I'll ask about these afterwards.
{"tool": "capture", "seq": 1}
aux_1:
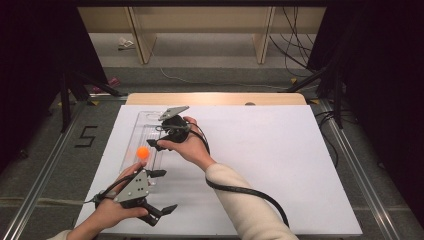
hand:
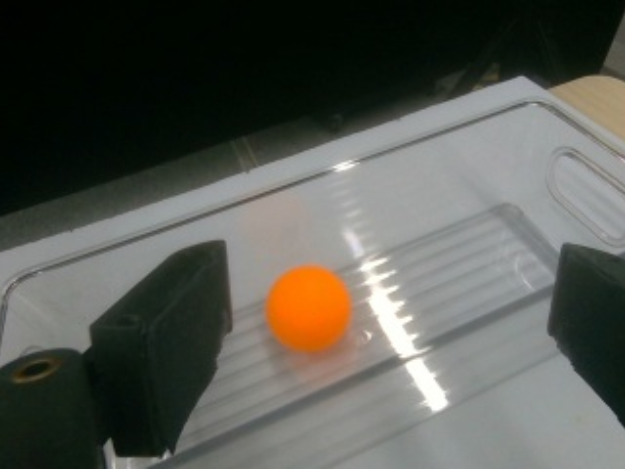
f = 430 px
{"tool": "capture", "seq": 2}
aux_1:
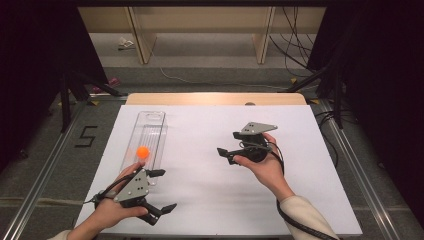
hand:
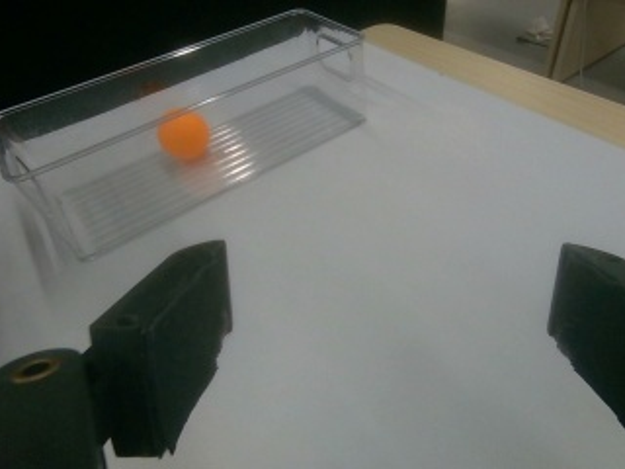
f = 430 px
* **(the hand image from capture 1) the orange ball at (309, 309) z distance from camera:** 18.7 cm.
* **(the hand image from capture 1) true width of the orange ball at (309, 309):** 3.8 cm.
